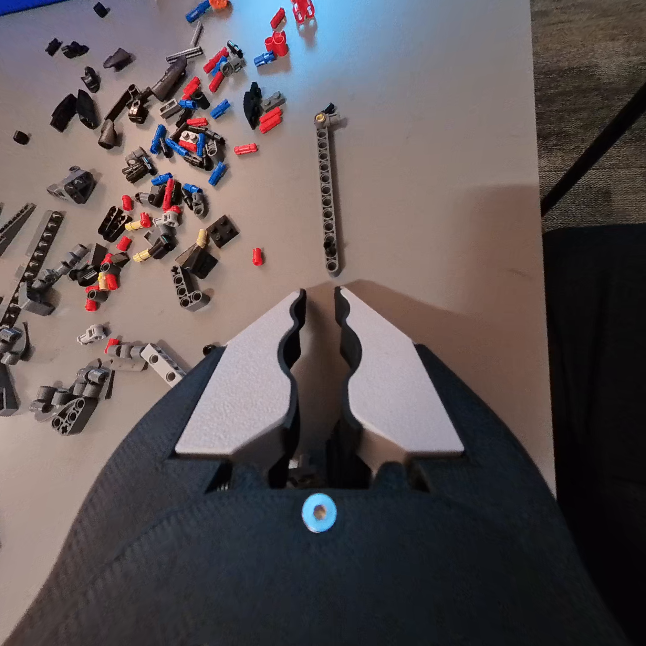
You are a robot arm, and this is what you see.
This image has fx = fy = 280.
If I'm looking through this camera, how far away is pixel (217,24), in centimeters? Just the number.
22.5
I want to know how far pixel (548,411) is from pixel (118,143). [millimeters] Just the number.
332
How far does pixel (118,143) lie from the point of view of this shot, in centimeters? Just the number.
21.8
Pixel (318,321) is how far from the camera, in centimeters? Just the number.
15.3
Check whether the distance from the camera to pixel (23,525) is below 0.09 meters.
no
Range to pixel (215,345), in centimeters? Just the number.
15.8
